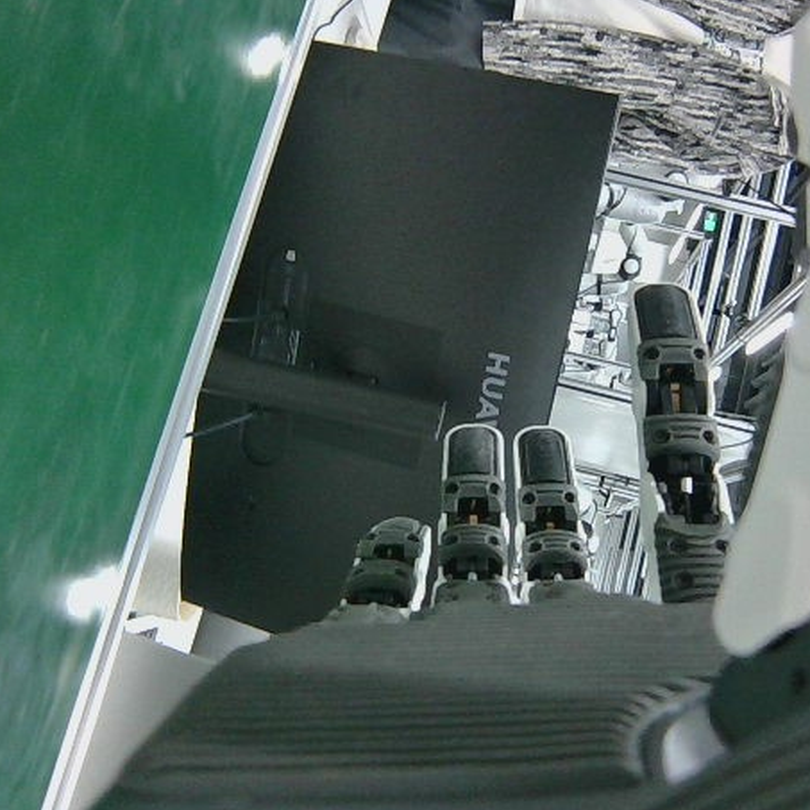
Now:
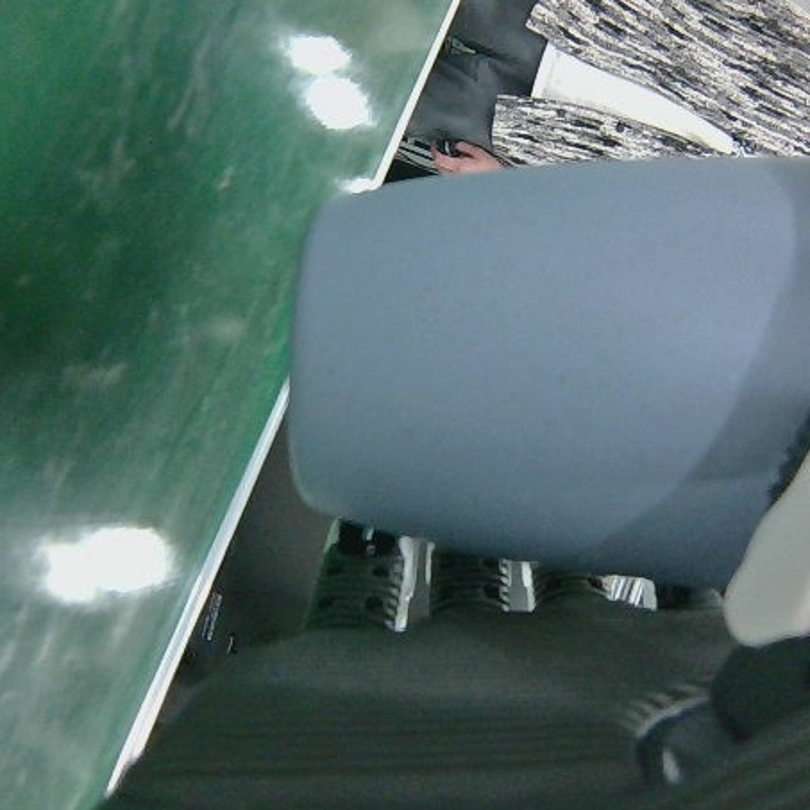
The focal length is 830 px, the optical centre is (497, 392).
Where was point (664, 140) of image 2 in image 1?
[641, 42]
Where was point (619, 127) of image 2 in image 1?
[599, 36]
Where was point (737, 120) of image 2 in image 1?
[701, 8]
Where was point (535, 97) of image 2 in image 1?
[518, 19]
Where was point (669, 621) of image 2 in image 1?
on the gripper
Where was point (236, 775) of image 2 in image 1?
on the gripper
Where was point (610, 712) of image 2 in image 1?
on the gripper
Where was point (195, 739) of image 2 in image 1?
on the gripper
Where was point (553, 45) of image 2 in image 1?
out of view
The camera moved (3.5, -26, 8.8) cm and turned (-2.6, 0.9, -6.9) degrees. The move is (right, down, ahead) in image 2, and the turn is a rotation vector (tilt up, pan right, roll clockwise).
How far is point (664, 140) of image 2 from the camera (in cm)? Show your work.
In image 1: (641, 42)
Lens distortion: small
Without the rotation = (641, 42) rotated by (2.6, -0.9, 6.9) degrees = (674, 18)
Disparity in y = 18 - 140 = -122 px
Pixels from centre = 18 - 392 = -374 px
Depth = (focal length * move down - pixels from centre * move ahead) / disparity = (830 * (-26) - (-374) * 8.8) / (-122) = (-21580 - (-3291.2)) / (-122) = -18288.8 / (-122) = 149.9 cm
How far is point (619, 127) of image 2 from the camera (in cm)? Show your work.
In image 1: (599, 36)
Lens distortion: small
Without the rotation = (599, 36) rotated by (2.6, -0.9, 6.9) degrees = (633, 6)
Disparity in y = 6 - 127 = -121 px
Pixels from centre = 6 - 392 = -386 px
Depth = (focal length * move down - pixels from centre * move ahead) / disparity = (830 * (-26) - (-386) * 8.8) / (-121) = (-21580 - (-3396.8)) / (-121) = -18183.2 / (-121) = 150.3 cm
